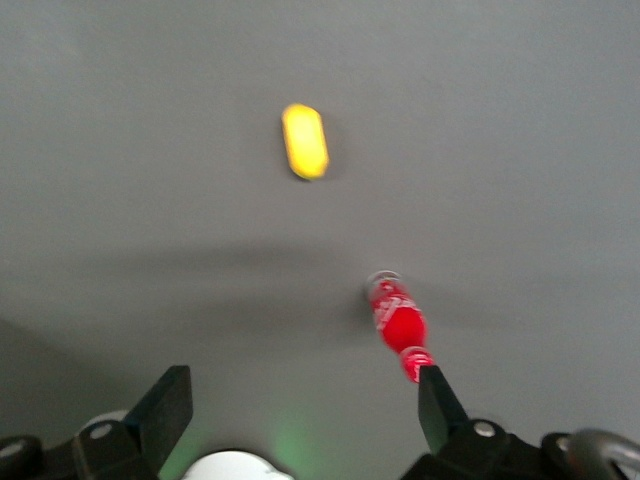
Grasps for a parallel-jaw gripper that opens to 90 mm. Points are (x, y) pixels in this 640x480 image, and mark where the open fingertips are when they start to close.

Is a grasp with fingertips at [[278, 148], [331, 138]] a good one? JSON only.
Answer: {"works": true}

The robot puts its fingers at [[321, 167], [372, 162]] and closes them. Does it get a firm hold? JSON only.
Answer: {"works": false, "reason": "finger_hits_object"}

